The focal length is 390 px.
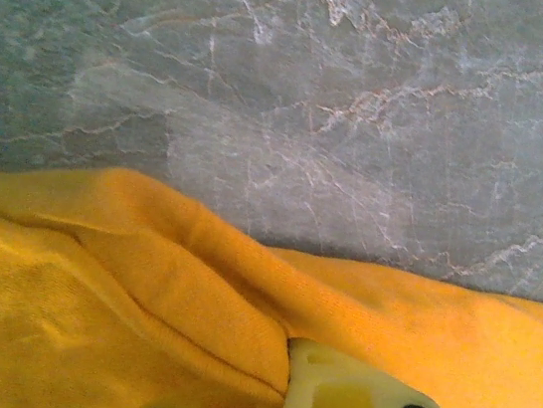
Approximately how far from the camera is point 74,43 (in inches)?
3.74

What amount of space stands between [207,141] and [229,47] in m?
0.03

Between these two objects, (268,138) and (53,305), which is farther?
(268,138)

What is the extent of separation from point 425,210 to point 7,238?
12.6cm

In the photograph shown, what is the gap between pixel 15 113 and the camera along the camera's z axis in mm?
92

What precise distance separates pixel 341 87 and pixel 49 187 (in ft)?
0.28

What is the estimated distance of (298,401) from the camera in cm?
6.3

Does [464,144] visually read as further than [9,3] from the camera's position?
Yes

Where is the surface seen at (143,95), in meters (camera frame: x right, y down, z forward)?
(-0.033, -0.028, 0.102)

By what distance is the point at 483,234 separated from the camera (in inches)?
6.06

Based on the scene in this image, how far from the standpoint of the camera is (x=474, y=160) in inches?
5.78

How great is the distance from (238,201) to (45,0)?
0.219 ft

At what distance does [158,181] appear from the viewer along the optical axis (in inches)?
3.93

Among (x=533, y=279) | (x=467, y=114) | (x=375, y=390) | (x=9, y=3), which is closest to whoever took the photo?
(x=375, y=390)

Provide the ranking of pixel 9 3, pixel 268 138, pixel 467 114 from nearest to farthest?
1. pixel 9 3
2. pixel 268 138
3. pixel 467 114

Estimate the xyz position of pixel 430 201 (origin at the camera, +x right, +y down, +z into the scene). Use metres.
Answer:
(0.058, -0.001, 0.141)

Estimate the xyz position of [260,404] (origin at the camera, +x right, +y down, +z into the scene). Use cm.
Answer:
(-0.2, 3.5, 6.6)

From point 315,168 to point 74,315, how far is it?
0.08m

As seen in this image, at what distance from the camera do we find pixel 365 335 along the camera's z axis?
0.12 metres

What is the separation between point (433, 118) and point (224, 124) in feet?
0.25

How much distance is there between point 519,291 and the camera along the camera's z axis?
167mm

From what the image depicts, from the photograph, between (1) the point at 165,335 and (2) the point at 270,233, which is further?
(2) the point at 270,233

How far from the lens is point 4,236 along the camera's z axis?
83 mm
